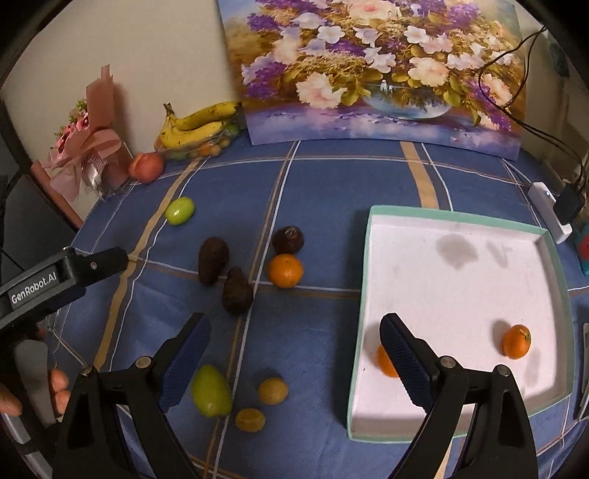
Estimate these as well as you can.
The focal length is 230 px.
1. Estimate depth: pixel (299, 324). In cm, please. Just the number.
21.2
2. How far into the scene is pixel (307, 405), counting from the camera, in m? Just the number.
0.167
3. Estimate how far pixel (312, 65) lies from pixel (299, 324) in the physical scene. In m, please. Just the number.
0.397
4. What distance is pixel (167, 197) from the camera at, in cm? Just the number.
38.1
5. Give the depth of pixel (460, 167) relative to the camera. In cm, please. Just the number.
28.4
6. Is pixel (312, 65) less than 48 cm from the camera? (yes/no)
yes
